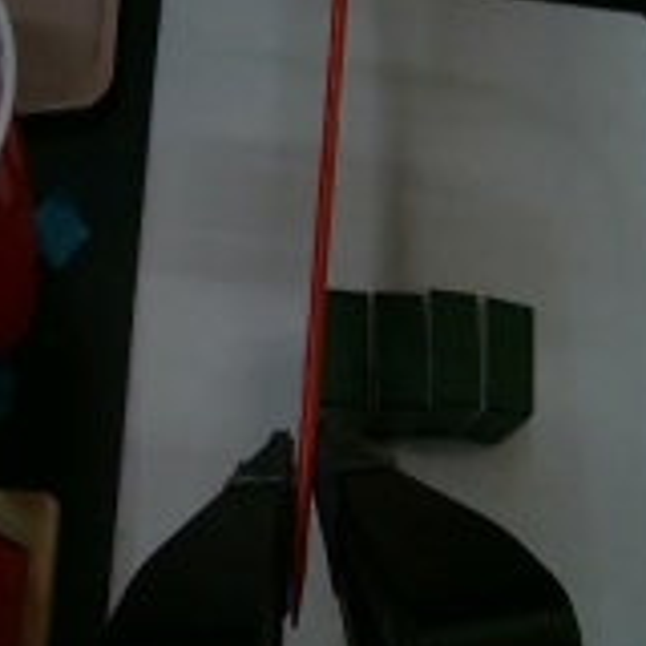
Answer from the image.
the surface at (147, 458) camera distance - 10.2 in.
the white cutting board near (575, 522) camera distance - 10.6 in.
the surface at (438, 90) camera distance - 13.4 in.
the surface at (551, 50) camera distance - 14.1 in.
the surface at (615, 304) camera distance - 12.2 in.
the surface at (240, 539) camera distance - 3.6 in.
